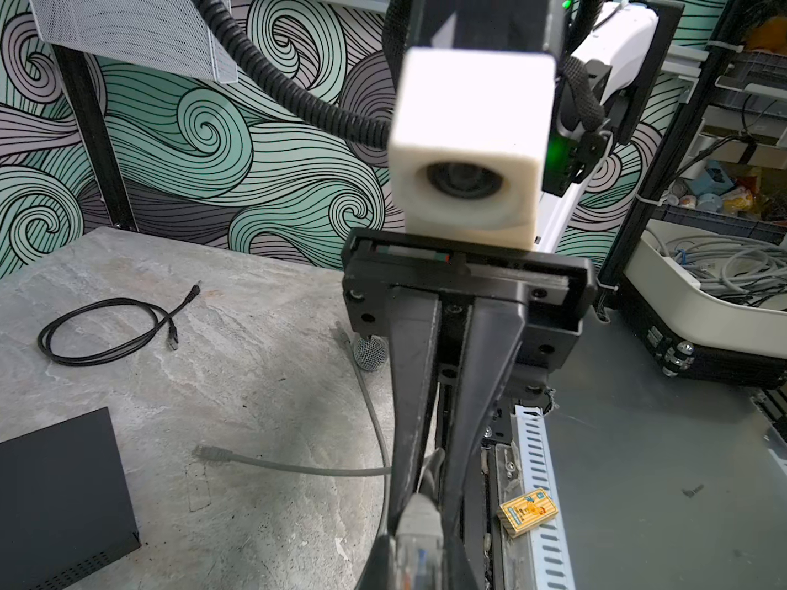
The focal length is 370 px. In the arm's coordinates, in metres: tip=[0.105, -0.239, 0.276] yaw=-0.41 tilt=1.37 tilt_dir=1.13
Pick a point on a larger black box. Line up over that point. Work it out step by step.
Larger black box: pixel (53, 506)
Spot straight below the gripper: (409, 555)
Gap right in the picture ≈ -0.286 m
Gap up in the picture ≈ 0.134 m
Picture right, in the arm's axes = (cos(yaw), sin(yaw)) = (cos(-0.41), sin(-0.41)) = (0.917, -0.399)
Picture up, in the arm's axes = (-sin(yaw), cos(yaw)) = (0.399, 0.917)
Move = gap right · picture right + gap up · picture up = -0.286 · (0.917, -0.399) + 0.134 · (0.399, 0.917) = (-0.209, 0.237) m
New position = tip + move = (0.105, -0.239) + (-0.209, 0.237) = (-0.104, -0.002) m
Length of the move = √((-0.209)² + 0.237²) = 0.316 m
Lined up before the move (within 0.02 m)? 0.316 ≥ 0.02, so no
